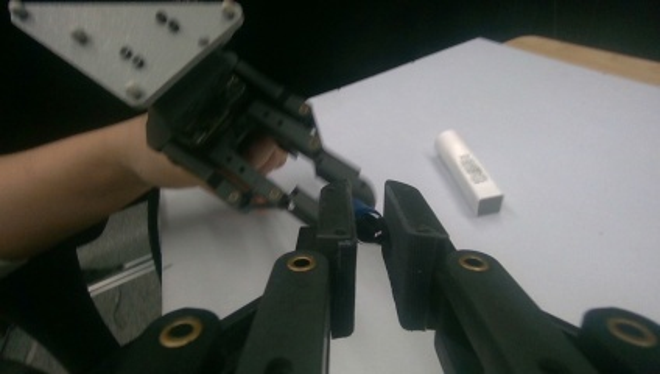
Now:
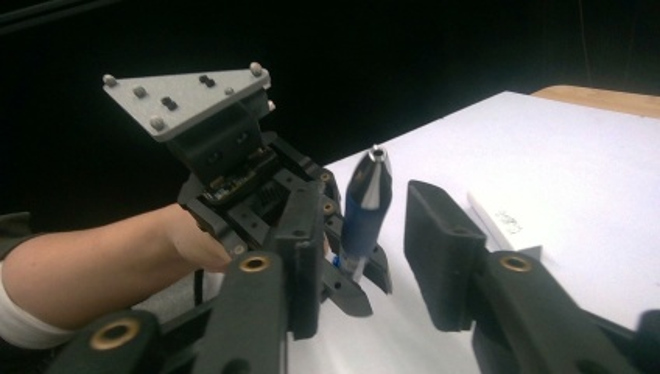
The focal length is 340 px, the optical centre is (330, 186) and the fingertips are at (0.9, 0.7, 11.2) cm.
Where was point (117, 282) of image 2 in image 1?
[65, 208]
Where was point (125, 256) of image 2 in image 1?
[71, 183]
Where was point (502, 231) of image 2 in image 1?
[467, 180]
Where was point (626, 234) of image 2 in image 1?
[579, 186]
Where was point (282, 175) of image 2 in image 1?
[257, 109]
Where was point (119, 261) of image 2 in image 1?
[64, 187]
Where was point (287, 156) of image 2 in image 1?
[258, 88]
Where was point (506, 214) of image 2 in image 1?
[472, 163]
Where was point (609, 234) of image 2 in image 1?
[564, 185]
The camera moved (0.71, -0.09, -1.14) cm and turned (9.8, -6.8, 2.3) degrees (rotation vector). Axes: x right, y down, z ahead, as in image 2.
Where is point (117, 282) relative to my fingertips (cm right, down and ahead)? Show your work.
Match in image 1: (65, 208)
Lens distortion: small
With the camera's turn undone = (65, 208) rotated by (-9.8, 6.8, -2.3) degrees = (121, 273)
Shift in y = 273 - 282 = -9 px, too small to triangulate
Estimated depth: about 28.0 cm
Right of the camera: about -17.8 cm
Down from the camera: about 8.0 cm
Offset = (right, down, depth) - fingertips = (-17.8, 8.0, 28.0) - (0.9, 0.7, 11.2) = (-18.7, 7.3, 16.8) cm
Between the fingers? no
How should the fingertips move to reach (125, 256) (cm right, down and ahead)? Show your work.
Match in image 1: (71, 183)
Lens distortion: small
With the camera's turn undone = (71, 183) rotated by (-9.8, 6.8, -2.3) degrees = (128, 249)
Shift in y = 249 - 256 = -7 px, too small to triangulate
Estimated depth: about 27.4 cm
Right of the camera: about -16.7 cm
Down from the camera: about 5.7 cm
Offset = (right, down, depth) - fingertips = (-16.7, 5.7, 27.4) - (0.9, 0.7, 11.2) = (-17.6, 5.0, 16.2) cm
Between the fingers? no
